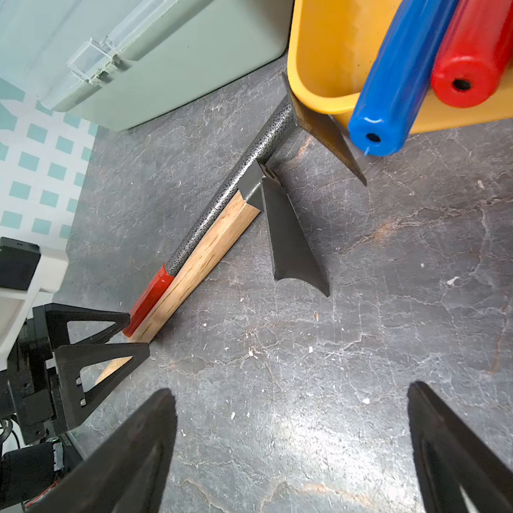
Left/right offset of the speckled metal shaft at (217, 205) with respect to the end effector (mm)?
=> Left: 75 mm.
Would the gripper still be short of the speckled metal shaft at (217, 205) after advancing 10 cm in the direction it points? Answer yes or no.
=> Yes.
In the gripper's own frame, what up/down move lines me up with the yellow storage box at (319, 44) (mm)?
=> Up: 119 mm.
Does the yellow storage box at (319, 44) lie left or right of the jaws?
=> Right.
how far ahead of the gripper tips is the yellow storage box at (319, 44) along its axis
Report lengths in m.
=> Around 0.198 m.
